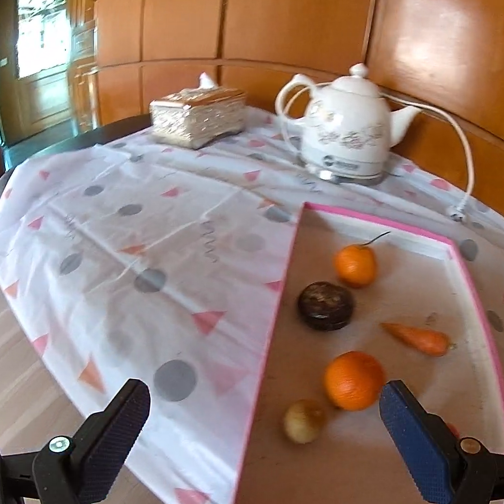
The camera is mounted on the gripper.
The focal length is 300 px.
Operator: checking depth order, the carrot or the white teapot nearer the camera?
(a) the white teapot
(b) the carrot
Robot: (b) the carrot
Operator: What's the range from the camera to the small orange seen at column 353, row 379?
(a) 94 mm
(b) 166 mm
Robot: (b) 166 mm
Operator: Who's farther from the camera here, the dark round fruit seen at column 327, row 305 or the tissue box?
(a) the tissue box
(b) the dark round fruit
Robot: (a) the tissue box
Operator: Does the dark round fruit seen at column 327, row 305 fit in 30 mm of space side to side?
(a) Yes
(b) No
Robot: (b) No
